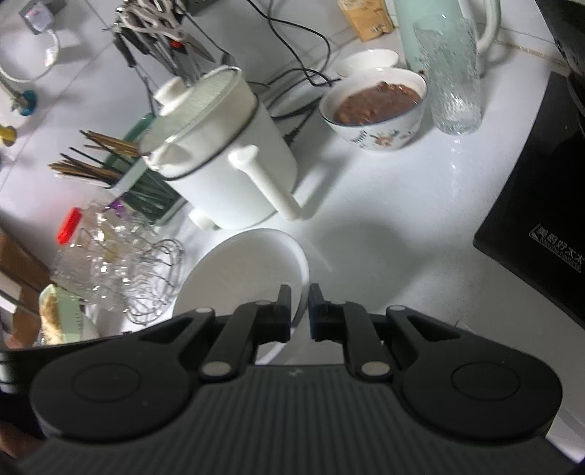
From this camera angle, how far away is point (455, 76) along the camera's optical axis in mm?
253

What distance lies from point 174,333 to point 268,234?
0.356ft

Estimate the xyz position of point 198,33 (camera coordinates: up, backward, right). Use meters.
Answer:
(0.363, -0.398, -0.185)

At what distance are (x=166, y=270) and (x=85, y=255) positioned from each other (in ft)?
0.571

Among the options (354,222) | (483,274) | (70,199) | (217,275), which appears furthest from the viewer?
(70,199)

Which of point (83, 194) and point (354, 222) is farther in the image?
point (83, 194)

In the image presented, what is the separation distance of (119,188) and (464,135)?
57.3 centimetres

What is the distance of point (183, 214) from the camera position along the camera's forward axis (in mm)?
501

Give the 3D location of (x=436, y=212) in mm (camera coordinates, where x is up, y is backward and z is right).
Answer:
(13, -276, 158)

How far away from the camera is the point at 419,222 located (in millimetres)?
280

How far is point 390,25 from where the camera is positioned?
1.949 ft

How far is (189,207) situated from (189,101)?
26.7cm

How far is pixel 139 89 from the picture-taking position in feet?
1.456

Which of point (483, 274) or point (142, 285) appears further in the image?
point (142, 285)

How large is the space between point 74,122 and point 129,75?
15.3 centimetres

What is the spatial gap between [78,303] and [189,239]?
0.274 metres

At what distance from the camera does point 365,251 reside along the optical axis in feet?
0.956

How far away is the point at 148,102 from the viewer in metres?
0.468

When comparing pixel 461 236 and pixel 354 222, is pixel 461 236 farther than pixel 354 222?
No

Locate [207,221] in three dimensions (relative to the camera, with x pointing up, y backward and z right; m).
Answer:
(0.003, -0.395, -0.134)

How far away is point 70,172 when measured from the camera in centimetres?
35.3

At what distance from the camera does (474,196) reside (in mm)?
262

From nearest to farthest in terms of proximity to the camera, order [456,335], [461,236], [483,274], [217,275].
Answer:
1. [456,335]
2. [217,275]
3. [483,274]
4. [461,236]
